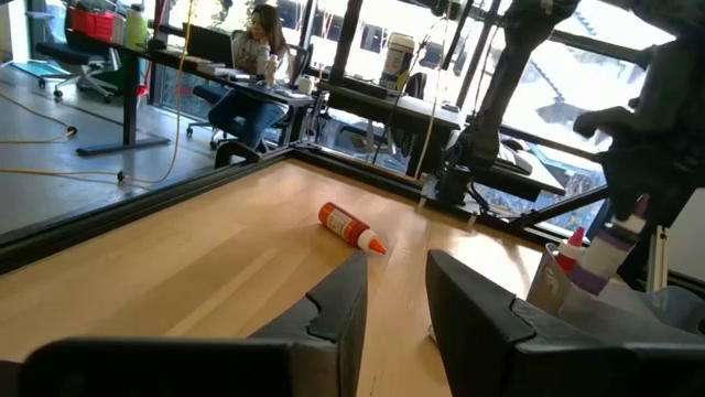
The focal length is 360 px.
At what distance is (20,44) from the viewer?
10.322ft

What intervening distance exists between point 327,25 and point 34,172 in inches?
86.01

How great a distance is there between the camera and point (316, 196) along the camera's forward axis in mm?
624

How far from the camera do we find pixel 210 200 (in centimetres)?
49.7

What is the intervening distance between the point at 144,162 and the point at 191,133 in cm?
82.7

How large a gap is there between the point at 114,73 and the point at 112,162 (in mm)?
1346

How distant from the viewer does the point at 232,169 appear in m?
0.600

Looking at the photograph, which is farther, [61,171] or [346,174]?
[61,171]

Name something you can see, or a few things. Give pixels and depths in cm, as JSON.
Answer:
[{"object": "large red bottle", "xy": [349, 229], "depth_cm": 49.2}]

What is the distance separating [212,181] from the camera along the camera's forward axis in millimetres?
539

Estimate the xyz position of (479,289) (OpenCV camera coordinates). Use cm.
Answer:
(2.6, 1.8, 7.6)

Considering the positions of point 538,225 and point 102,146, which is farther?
point 102,146

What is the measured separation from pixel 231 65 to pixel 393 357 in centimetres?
203.5

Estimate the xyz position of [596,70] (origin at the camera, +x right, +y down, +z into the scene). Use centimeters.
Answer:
(167.2, -92.0, 245.4)

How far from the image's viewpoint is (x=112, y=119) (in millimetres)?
2958

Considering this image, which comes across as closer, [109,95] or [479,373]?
[479,373]

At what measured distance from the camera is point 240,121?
2.408m

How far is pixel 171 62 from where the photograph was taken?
1.895 meters
